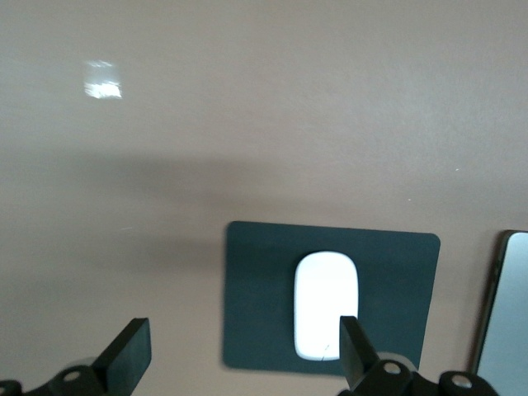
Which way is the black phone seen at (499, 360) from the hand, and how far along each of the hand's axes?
0.244 m right, 0.111 m down and 0.146 m forward to get there.
